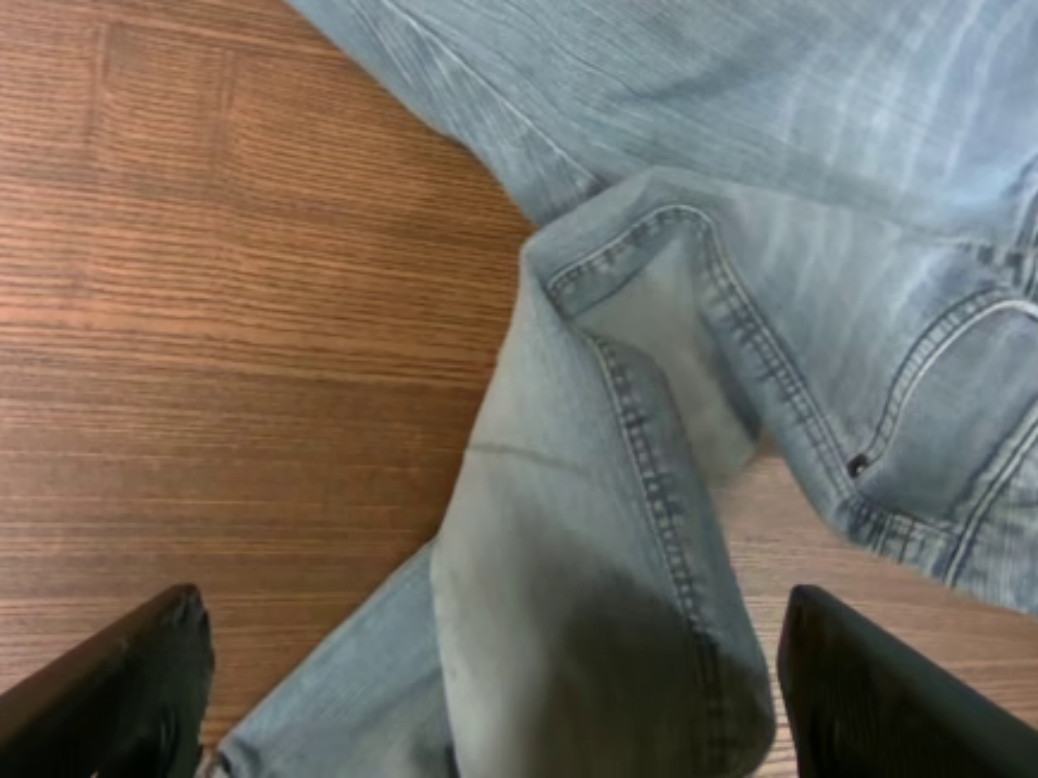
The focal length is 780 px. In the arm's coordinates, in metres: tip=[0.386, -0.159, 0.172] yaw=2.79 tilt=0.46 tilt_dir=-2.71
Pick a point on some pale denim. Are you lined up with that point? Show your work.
Pale denim: at (838, 130)
Going straight down, the gripper lands at: (324, 377)
Gap right in the picture ≈ 0.209 m
Gap up in the picture ≈ 0.094 m
Picture right, in the arm's axes = (cos(yaw), sin(yaw)) = (cos(2.79), sin(2.79)) = (-0.939, 0.344)
Picture up, in the arm's axes = (-sin(yaw), cos(yaw)) = (-0.344, -0.939)
Move = gap right × picture right + gap up × picture up = 0.209 × (-0.939, 0.344) + 0.094 × (-0.344, -0.939) = (-0.229, -0.016) m
Goal = tip + move = (0.386, -0.159) + (-0.229, -0.016) = (0.157, -0.175) m
Length of the move = √((-0.229)² + (-0.016)²) = 0.230 m
Lined up (within 0.02 m)? 0.230 ≥ 0.02, so no
